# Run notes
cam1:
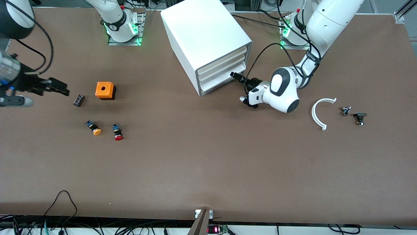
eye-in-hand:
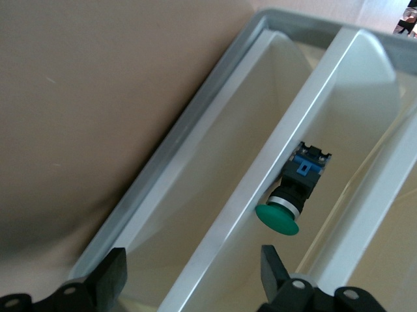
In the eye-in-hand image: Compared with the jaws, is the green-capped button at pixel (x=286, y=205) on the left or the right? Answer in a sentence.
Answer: I'd say right.
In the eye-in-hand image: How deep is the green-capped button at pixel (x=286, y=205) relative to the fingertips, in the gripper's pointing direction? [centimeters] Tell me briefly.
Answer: 0.7 centimeters along the approach axis.
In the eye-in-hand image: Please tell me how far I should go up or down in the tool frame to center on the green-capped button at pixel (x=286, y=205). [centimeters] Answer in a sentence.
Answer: Shift 3.1 centimeters up to line up.
